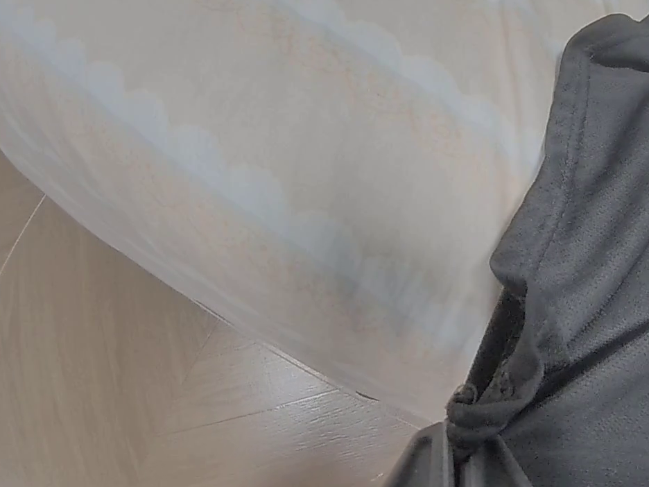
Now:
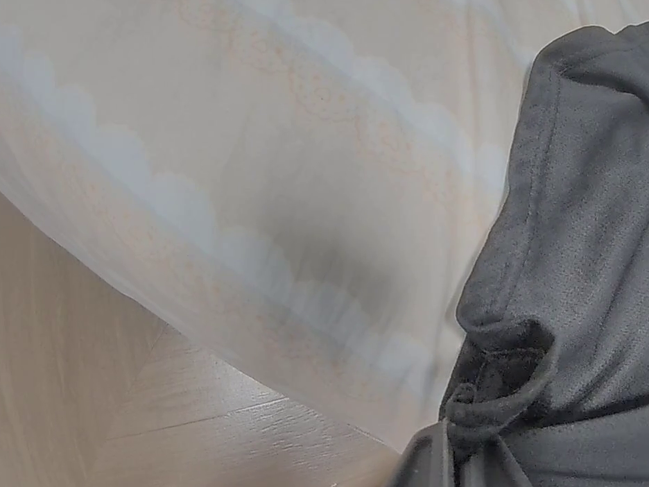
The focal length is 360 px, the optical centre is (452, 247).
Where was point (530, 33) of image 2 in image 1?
[560, 25]
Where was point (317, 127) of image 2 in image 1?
[376, 120]
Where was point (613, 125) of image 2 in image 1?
[641, 103]
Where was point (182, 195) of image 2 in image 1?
[256, 185]
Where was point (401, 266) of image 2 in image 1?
[458, 241]
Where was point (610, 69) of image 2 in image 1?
[637, 52]
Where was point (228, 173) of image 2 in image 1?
[298, 163]
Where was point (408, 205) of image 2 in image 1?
[461, 187]
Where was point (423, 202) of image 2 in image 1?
[474, 183]
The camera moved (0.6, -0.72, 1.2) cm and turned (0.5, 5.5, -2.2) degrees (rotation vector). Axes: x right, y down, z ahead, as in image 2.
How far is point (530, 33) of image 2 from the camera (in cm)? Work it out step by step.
Match in image 1: (560, 25)
Lens distortion: too large to triangulate
Depth ≈ 16.3 cm
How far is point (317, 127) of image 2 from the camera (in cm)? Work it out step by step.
Match in image 1: (376, 120)
Lens distortion: too large to triangulate
Depth ≈ 10.9 cm
